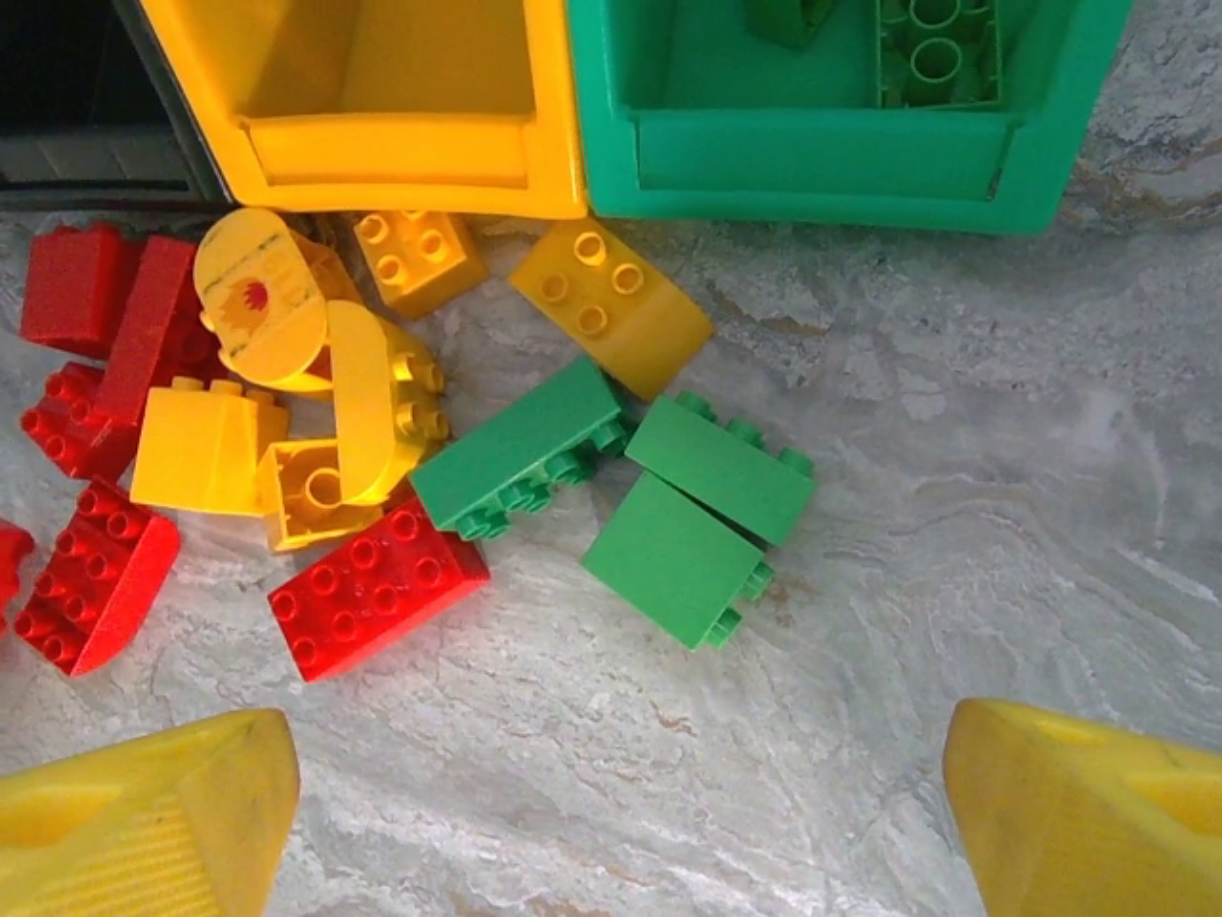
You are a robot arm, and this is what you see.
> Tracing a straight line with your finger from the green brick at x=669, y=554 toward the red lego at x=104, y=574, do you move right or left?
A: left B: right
A
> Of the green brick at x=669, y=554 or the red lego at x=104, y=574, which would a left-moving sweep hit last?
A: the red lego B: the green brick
A
